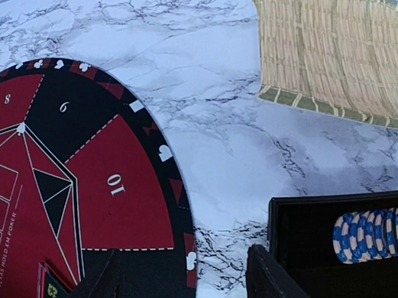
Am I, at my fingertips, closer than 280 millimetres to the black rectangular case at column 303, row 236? Yes.
